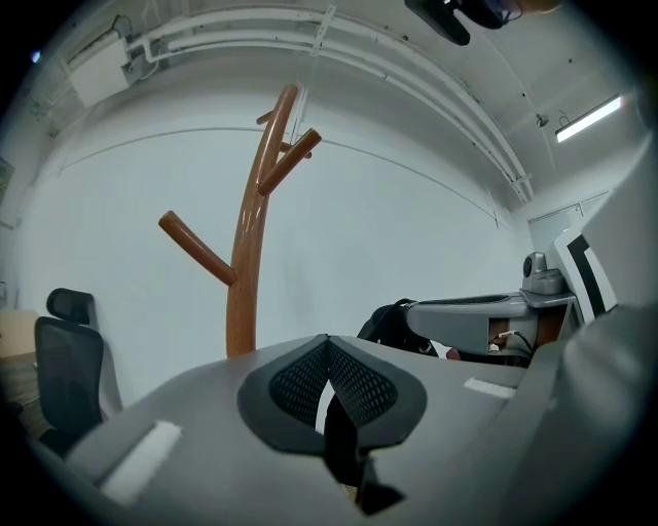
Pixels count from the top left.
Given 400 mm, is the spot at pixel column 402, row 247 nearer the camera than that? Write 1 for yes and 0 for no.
0

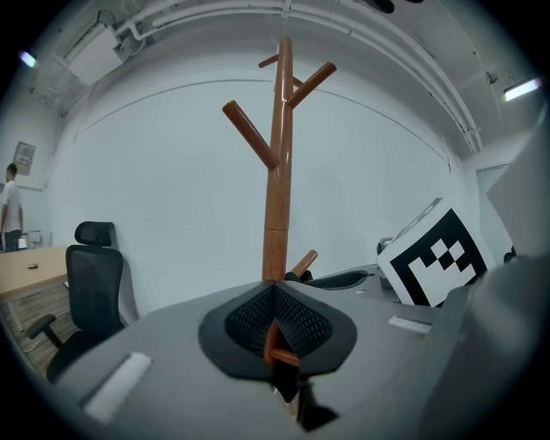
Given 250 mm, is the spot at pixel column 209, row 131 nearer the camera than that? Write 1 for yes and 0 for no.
0

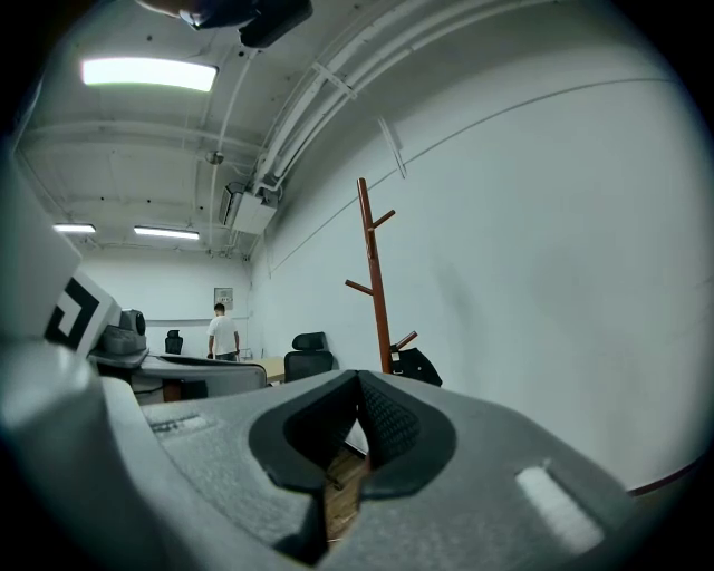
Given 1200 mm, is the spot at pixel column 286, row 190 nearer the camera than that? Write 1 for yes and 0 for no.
0

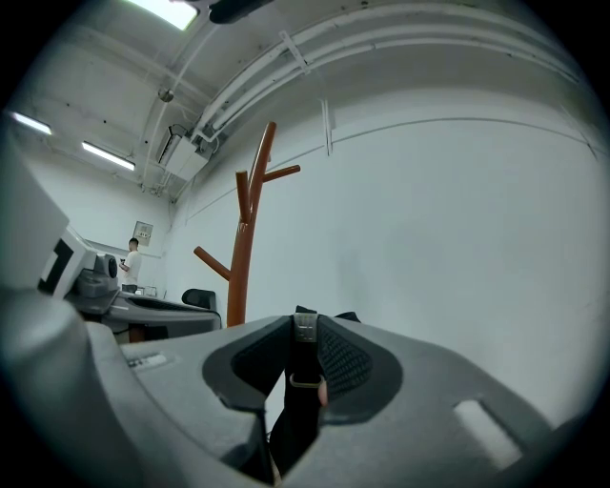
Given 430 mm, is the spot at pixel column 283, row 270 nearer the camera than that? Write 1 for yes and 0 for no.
0

